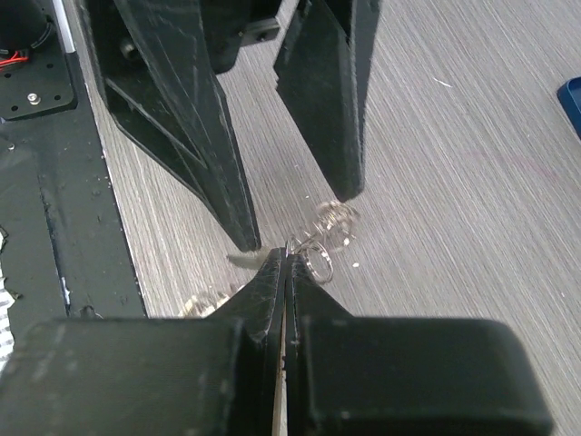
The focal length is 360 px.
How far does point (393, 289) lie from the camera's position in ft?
1.078

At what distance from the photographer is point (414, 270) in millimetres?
336

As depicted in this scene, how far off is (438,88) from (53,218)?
0.418 metres

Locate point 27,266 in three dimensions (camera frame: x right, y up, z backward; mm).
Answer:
(-230, -43, -306)

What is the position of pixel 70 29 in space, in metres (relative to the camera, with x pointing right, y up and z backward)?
(-0.241, 0.204, -0.382)

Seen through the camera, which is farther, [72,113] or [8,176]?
[72,113]

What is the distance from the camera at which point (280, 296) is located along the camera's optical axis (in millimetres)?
95

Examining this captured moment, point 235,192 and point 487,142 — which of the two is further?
point 487,142

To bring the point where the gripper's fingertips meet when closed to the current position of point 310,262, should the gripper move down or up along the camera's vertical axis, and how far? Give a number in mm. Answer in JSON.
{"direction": "down", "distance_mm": 23}

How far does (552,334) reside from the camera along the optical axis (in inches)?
12.92

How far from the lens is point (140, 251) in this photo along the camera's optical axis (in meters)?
0.319

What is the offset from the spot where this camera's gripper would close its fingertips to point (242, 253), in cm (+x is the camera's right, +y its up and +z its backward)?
(-4.2, -1.5, -17.7)

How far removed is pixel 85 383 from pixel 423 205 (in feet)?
1.181

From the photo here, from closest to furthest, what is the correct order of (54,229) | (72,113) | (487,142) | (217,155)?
1. (217,155)
2. (54,229)
3. (72,113)
4. (487,142)

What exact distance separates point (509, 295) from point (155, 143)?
1.123ft

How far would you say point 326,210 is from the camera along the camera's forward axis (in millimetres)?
346

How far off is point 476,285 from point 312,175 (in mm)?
189

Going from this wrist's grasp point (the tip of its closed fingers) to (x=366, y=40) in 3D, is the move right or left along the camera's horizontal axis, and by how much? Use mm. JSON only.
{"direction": "right", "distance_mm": 30}

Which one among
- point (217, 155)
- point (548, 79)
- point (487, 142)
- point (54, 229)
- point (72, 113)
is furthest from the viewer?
point (548, 79)

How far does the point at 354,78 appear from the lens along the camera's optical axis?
13.4 cm

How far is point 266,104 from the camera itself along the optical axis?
375mm

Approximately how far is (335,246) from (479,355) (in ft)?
1.003

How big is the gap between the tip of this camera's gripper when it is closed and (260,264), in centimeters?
17.9

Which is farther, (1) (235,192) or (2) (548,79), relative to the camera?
(2) (548,79)

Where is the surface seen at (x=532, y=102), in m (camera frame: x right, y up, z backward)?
(0.278, 0.133, -0.406)

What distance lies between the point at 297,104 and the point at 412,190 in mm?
230

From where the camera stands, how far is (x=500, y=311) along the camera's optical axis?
33.1 cm
